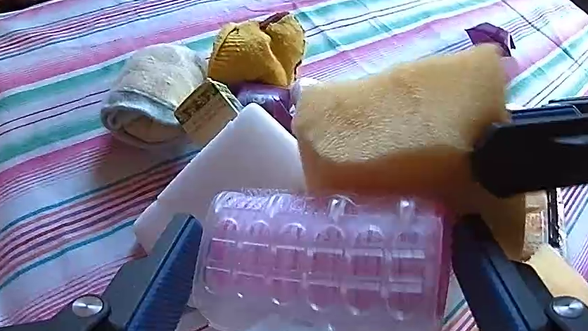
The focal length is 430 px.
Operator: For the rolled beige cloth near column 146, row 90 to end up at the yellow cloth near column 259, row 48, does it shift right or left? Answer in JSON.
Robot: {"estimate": "right"}
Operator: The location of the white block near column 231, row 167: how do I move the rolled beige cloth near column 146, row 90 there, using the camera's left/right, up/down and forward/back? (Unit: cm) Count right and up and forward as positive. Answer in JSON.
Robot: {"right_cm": 6, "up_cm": -4, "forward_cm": -4}
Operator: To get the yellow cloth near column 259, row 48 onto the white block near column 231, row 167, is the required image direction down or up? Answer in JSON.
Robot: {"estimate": "down"}
